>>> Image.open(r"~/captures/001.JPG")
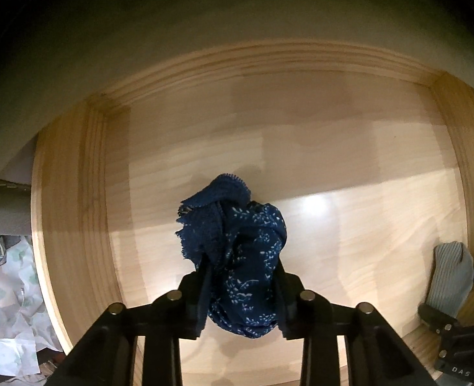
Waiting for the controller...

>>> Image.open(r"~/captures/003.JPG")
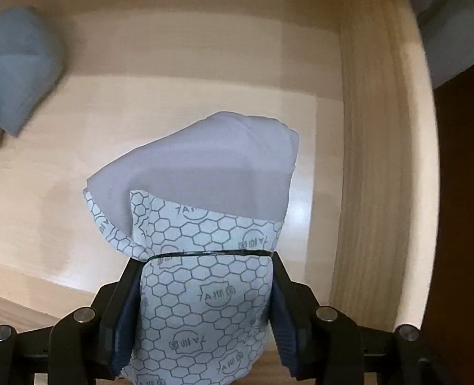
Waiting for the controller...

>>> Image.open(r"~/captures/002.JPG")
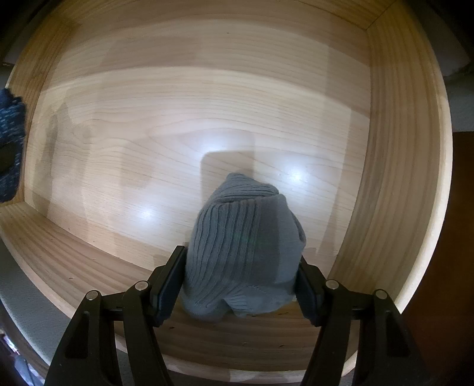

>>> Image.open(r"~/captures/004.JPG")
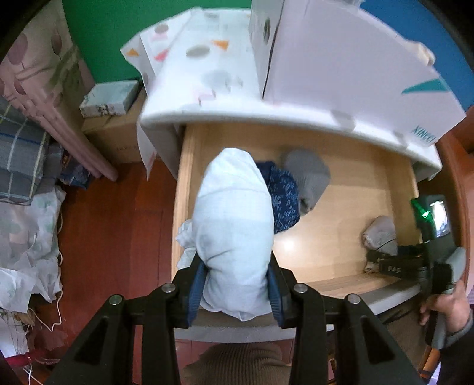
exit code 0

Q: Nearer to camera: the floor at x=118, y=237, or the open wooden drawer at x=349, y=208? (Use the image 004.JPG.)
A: The open wooden drawer
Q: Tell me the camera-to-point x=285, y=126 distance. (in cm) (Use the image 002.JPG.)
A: 11.1 centimetres
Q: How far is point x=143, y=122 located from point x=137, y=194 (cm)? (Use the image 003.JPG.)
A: 9.3 centimetres
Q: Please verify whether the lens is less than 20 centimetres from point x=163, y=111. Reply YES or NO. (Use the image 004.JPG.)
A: YES
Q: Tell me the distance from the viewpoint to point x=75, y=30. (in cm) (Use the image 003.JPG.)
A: 16.7 centimetres
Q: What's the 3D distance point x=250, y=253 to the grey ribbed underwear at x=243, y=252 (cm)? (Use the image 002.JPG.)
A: 0.3 centimetres
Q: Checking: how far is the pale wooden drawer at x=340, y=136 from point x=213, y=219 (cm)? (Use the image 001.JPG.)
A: 11.5 centimetres
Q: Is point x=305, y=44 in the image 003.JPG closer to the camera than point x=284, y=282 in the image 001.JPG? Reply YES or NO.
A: NO
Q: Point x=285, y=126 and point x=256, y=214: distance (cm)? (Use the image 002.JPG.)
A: 6.7 centimetres
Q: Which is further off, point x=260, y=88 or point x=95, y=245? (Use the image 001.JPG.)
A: Point x=260, y=88
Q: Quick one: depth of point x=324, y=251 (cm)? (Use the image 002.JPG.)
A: 12.9 centimetres
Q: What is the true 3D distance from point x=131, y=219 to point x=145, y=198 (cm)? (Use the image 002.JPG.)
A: 2.4 centimetres
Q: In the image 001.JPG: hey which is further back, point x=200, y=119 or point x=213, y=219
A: Point x=200, y=119
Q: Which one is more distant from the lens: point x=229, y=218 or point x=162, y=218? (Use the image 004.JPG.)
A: Point x=162, y=218
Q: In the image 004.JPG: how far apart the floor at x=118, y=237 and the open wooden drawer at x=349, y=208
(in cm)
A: 69.1 centimetres
